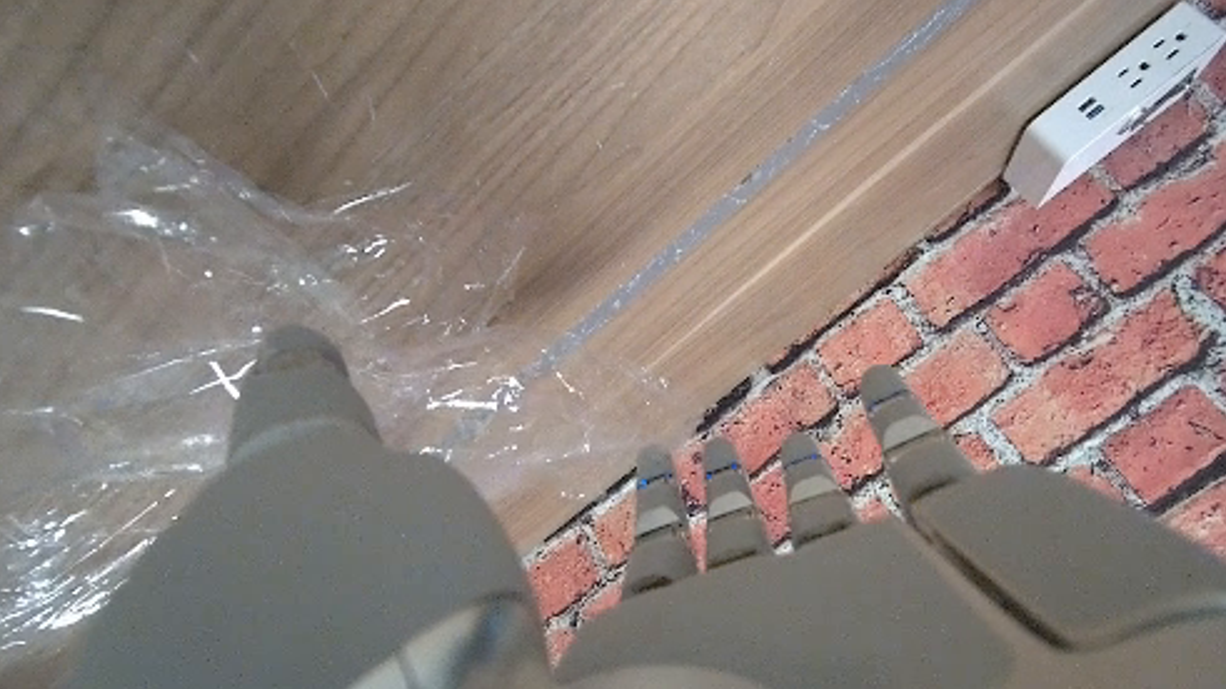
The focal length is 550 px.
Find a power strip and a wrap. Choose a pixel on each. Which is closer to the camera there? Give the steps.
Power strip: pixel (1124, 78), depth ≈ 43.4 cm
Wrap: pixel (138, 340), depth ≈ 18.1 cm
Compare the depths: 18.1 < 43.4
Closer to the camera: wrap
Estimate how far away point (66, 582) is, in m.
0.247
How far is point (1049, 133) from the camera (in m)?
0.444
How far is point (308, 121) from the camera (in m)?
0.159
